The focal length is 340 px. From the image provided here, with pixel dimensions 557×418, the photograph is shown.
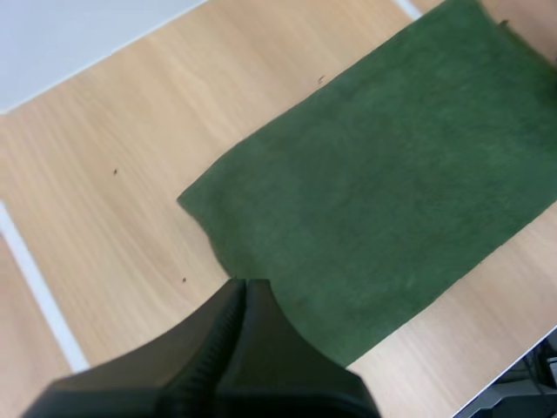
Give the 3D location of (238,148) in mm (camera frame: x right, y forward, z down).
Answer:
(-41, 297, -51)

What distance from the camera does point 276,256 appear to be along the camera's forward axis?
0.905 feet

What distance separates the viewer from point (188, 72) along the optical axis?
33.6cm

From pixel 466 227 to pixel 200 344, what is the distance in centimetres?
27.0

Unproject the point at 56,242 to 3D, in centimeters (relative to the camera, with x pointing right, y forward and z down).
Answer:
(-20.1, 29.5, 3.1)

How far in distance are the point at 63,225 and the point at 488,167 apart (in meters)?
0.38

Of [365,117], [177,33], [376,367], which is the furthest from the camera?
[177,33]

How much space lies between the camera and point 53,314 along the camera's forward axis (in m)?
0.28

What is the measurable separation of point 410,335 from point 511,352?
0.08 metres

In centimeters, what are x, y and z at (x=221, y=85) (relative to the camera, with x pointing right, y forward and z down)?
(-6.2, 33.3, -11.9)

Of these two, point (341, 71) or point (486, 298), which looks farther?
point (341, 71)

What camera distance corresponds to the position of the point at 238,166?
0.29 meters

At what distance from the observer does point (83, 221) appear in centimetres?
30.0

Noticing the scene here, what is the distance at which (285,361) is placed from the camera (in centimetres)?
6.3

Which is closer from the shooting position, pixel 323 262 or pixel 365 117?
pixel 323 262

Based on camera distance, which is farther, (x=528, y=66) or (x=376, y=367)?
(x=528, y=66)

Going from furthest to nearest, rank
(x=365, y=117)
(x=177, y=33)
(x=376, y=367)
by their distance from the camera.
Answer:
(x=177, y=33) → (x=365, y=117) → (x=376, y=367)

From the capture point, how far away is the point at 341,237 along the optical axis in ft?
0.92

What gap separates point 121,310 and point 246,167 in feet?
0.52

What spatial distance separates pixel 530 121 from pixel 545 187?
0.206 feet

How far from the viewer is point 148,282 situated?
0.940 feet

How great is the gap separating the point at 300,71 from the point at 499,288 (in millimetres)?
267

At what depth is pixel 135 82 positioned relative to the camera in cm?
33.4
